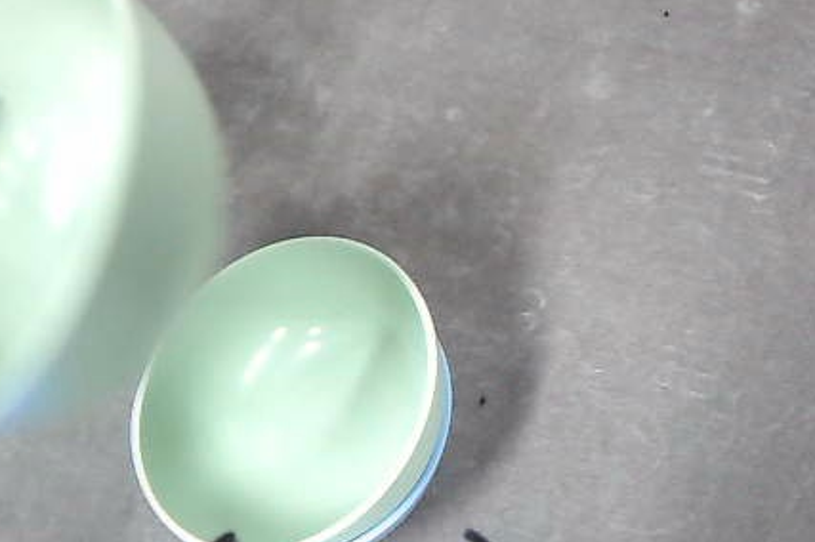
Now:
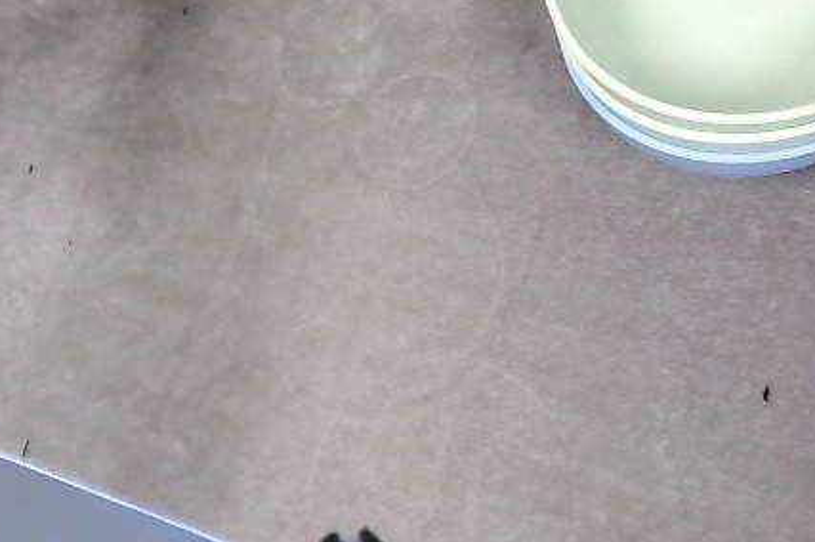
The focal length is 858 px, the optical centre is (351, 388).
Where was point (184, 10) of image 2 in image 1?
hidden
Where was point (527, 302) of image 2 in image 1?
out of view
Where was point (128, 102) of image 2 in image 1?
hidden
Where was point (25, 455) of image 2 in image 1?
out of view
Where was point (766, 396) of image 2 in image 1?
out of view
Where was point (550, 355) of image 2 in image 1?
out of view
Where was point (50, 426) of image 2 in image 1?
out of view
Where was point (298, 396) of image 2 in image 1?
out of view
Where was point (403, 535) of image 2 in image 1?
out of view
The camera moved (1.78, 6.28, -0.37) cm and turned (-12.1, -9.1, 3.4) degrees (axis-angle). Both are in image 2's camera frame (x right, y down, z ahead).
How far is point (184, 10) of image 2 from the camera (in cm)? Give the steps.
Match in image 1: hidden, so can't triangulate
Depth ≈ 46.0 cm
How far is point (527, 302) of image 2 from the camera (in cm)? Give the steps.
Match in image 1: out of view, so can't triangulate
Depth ≈ 36.2 cm
